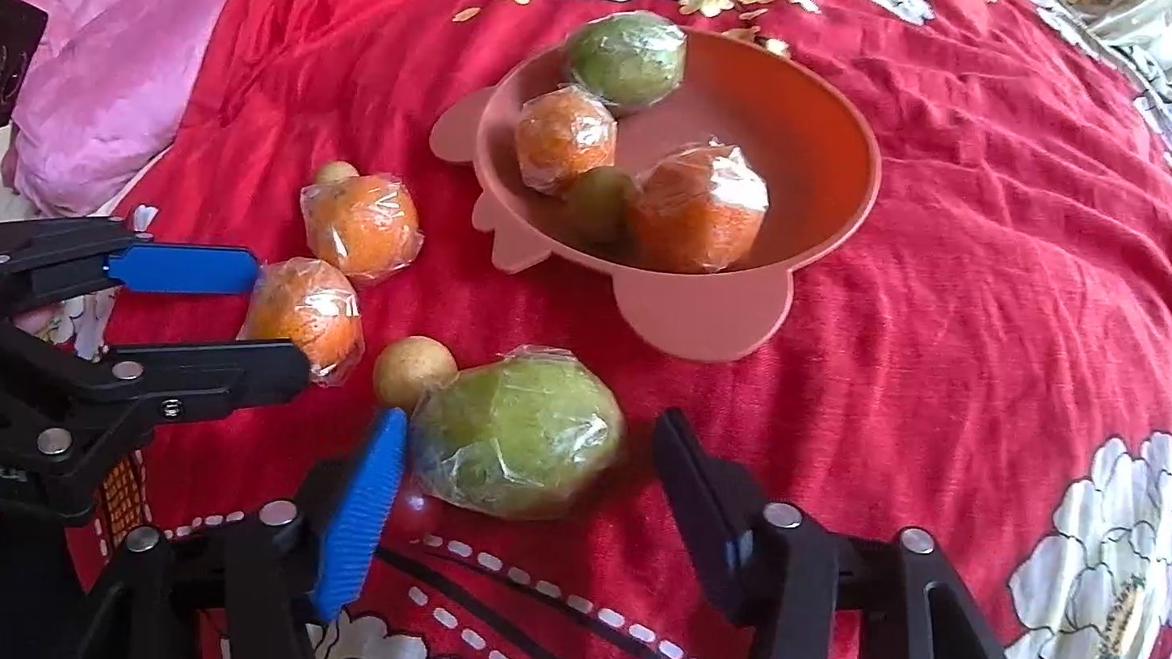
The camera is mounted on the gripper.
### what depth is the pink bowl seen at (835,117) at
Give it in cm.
Roughly 15.0 cm.

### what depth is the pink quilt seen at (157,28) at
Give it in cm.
Roughly 26.4 cm.

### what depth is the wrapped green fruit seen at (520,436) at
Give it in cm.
Roughly 10.5 cm.

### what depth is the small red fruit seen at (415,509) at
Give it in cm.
Roughly 12.0 cm.

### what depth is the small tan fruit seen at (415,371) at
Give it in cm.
Roughly 13.4 cm.

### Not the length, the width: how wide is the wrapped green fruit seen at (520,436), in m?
About 0.049 m across.

